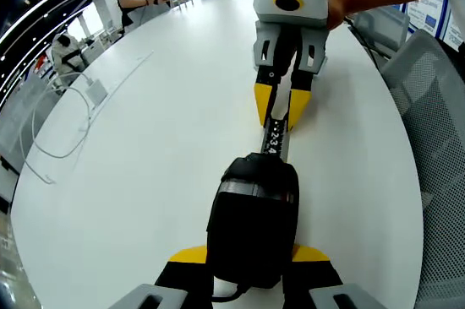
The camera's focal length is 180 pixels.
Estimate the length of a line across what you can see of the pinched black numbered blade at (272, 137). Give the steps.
Real size ≈ 2.8 cm
Endpoints: (264, 136), (288, 139)
Size in pixels = √((288 − 264)² + (139 − 136)²) = 24 px
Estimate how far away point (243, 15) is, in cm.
49.8
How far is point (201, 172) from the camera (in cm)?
19.0
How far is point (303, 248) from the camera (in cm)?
9.8
